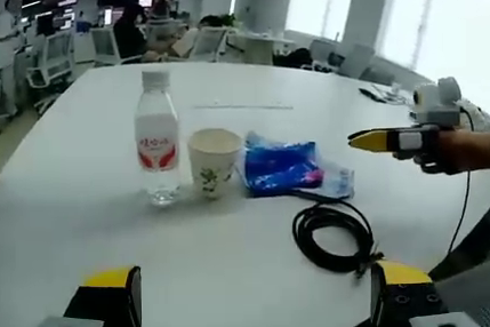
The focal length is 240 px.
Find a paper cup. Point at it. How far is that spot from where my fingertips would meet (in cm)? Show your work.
Where the fingertips would meet: at (244, 259), depth ≈ 12.4 cm
Paper cup: at (214, 161), depth ≈ 30.0 cm
Forward = object depth - fingertip depth = 30.0 - 12.4 = 17.6 cm
Right of the fingertips ≈ -4.1 cm
Down from the fingertips ≈ -5.6 cm
Straight-line distance = sqrt(forward^2 + right^2 + down^2) = sqrt(17.6^2 + (-4.1)^2 + (-5.6)^2) = 18.9 cm
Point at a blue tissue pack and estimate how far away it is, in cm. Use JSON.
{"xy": [286, 166], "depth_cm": 39.2}
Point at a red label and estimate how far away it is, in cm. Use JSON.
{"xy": [159, 136], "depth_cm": 25.5}
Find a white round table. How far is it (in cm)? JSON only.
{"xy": [237, 284], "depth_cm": 23.7}
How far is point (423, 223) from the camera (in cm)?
35.3
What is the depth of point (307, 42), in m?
3.666
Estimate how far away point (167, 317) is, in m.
0.192
